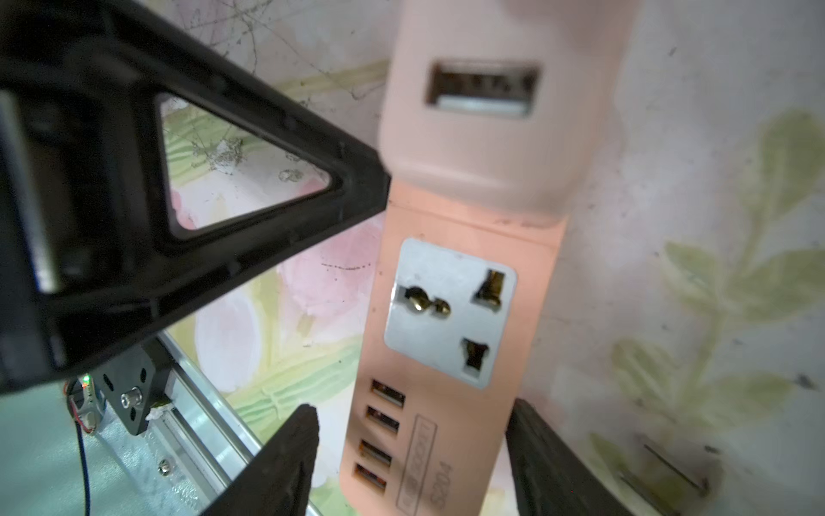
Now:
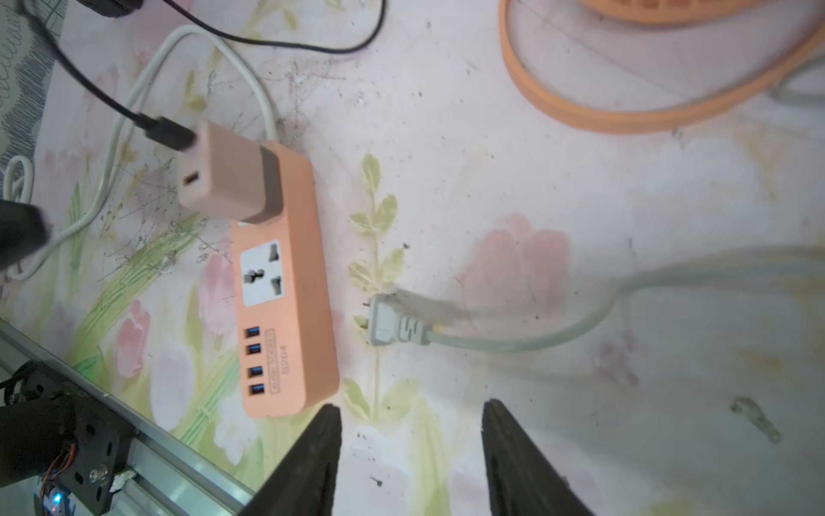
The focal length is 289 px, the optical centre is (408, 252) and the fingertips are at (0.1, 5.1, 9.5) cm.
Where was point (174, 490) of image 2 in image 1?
[222, 455]
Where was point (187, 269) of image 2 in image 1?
[260, 180]
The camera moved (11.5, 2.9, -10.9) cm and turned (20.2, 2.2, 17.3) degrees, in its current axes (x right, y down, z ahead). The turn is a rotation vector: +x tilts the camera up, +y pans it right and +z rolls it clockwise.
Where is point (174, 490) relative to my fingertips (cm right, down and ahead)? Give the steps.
Match in image 1: (222, 455)
Lens distortion: small
With the camera's turn undone = (222, 455) rotated by (-20.2, -2.2, -17.3) degrees = (234, 770)
Shift in y = 770 - 490 = 280 px
Pixels from centre = 770 - 252 = 518 px
Depth = (focal length * move down - pixels from centre * move ahead) / shift = (289 * 2.9 - 518 * (-10.9)) / 280 = (838.1 - (-5646.2)) / 280 = 6484.3 / 280 = 23.2 cm
Right of the camera: about -18.8 cm
Down from the camera: about 17.9 cm
Offset = (right, down, depth) - fingertips = (-18.8, 17.9, 23.2) - (0.1, 5.1, 9.5) = (-18.9, 12.8, 13.7) cm
If I closed now, would that point be between the fingertips? no
